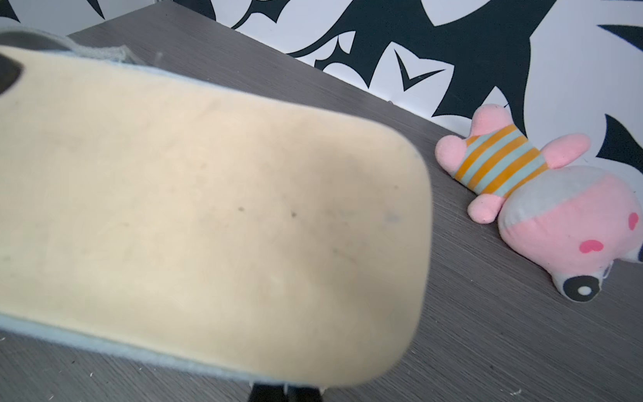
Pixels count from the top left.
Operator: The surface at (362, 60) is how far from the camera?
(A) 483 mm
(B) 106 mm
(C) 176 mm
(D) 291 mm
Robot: (A)
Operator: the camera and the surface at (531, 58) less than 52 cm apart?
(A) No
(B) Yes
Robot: (B)
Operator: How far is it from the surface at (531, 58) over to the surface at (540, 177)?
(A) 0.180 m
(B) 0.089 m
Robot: (A)
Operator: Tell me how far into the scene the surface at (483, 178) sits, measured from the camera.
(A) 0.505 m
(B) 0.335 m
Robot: (B)
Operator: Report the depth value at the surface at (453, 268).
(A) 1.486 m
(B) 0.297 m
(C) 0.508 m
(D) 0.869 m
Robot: (B)
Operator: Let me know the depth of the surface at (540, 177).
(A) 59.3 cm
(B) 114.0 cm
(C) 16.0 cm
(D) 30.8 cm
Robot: (D)
